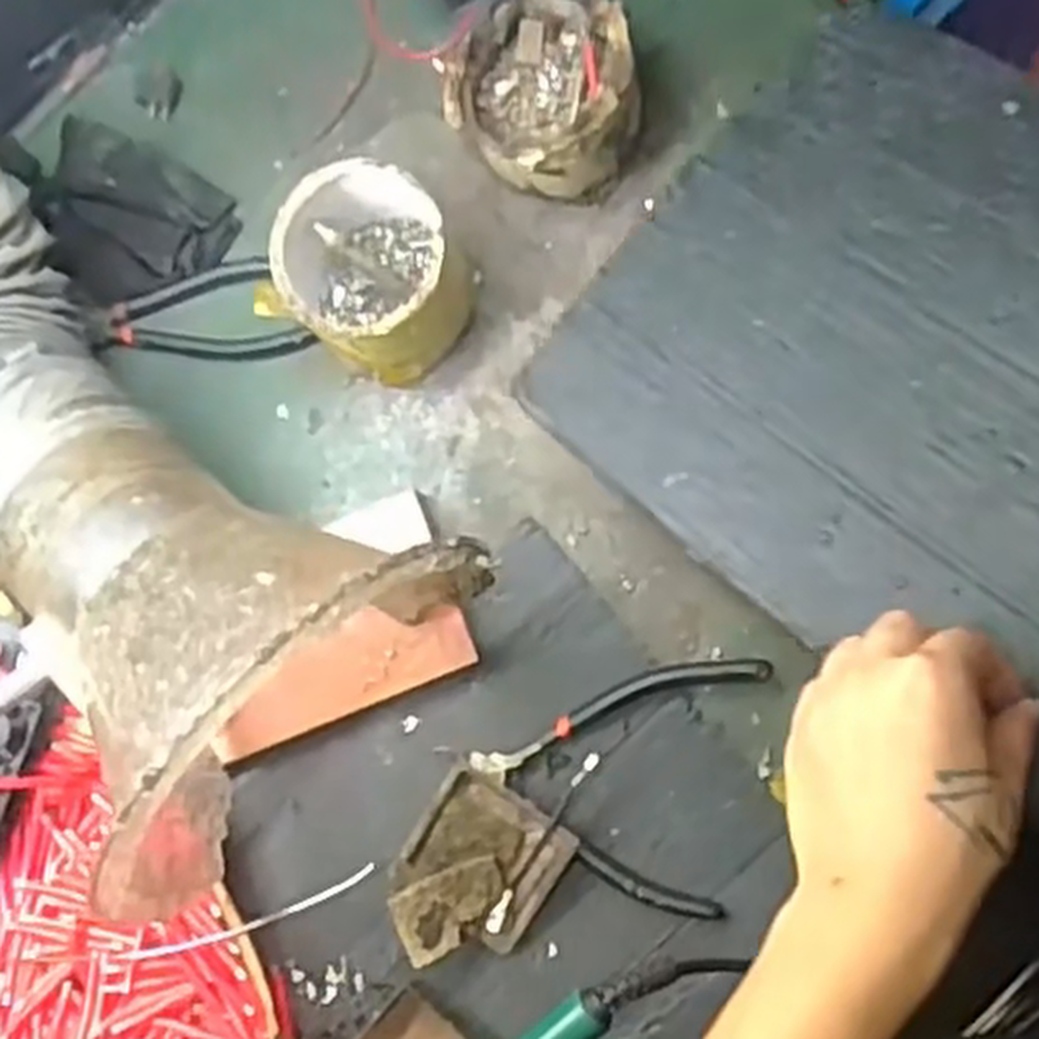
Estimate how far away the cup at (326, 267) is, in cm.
58.6
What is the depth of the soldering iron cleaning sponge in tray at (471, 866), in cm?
58.4
